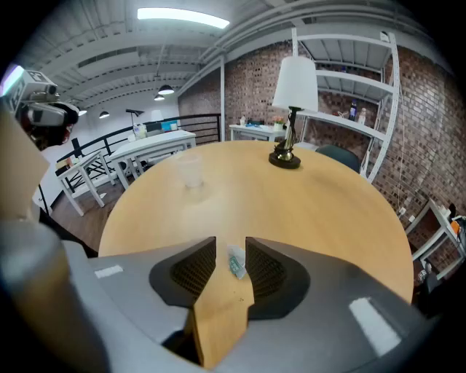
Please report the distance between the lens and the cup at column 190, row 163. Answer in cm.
About 24.6 cm
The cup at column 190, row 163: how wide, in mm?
About 60 mm
